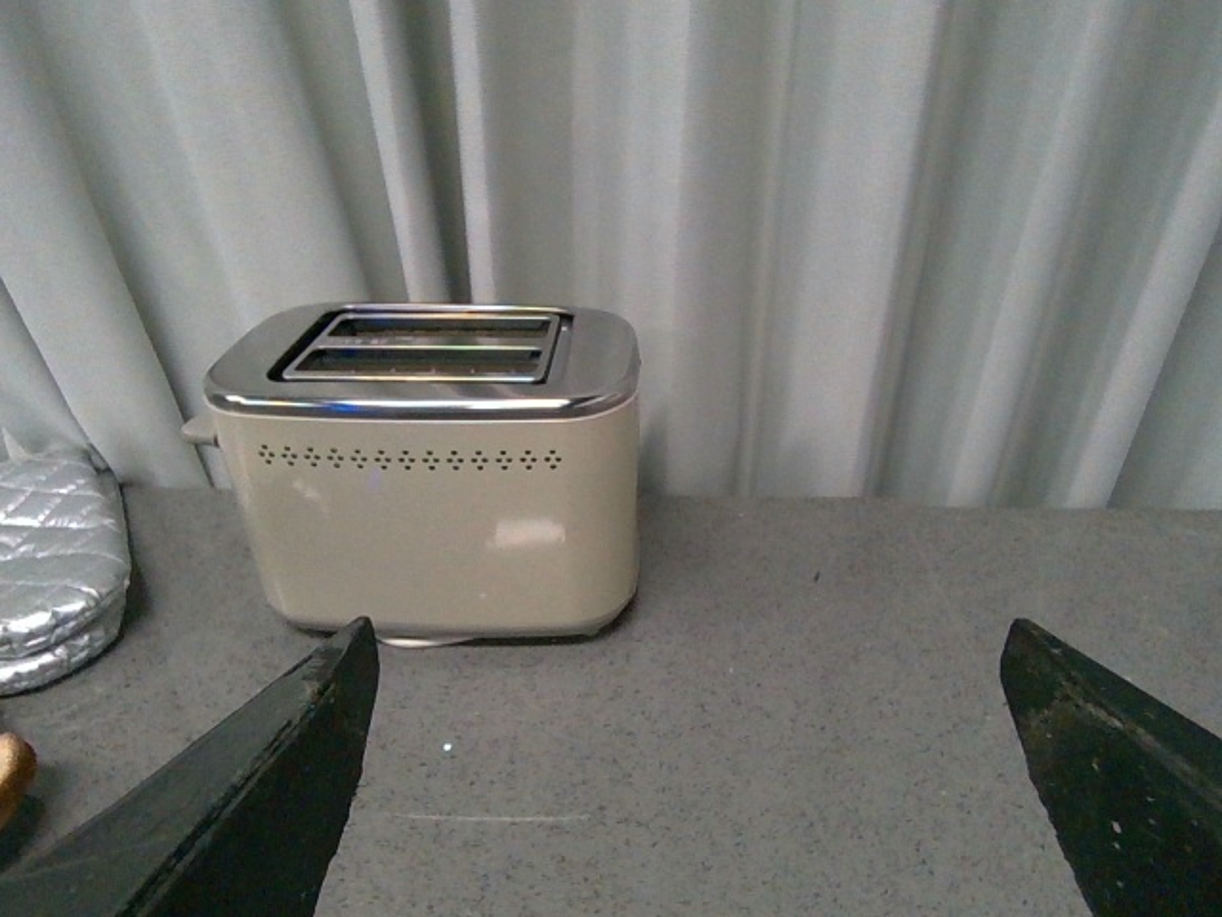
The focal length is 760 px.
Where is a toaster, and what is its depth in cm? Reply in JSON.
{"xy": [430, 480], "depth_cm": 42.4}
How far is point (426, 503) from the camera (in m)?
0.43
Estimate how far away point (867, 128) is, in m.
0.52
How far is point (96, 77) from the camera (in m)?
0.53
